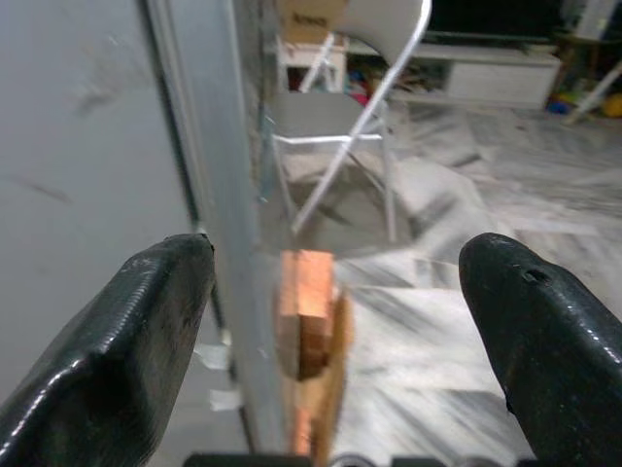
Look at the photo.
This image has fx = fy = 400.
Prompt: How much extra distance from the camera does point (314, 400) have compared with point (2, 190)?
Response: 581 mm

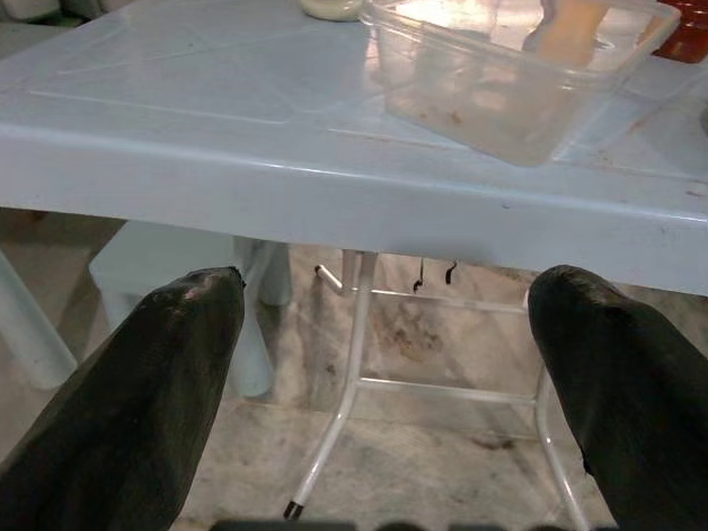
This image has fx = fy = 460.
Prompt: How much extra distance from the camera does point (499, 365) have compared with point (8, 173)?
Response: 849 mm

